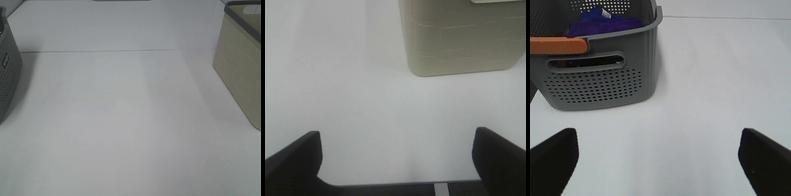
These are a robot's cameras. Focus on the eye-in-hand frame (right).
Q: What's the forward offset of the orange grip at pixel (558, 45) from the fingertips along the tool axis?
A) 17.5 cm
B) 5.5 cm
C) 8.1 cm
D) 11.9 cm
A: A
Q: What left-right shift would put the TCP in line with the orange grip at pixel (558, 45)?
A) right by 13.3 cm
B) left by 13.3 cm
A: B
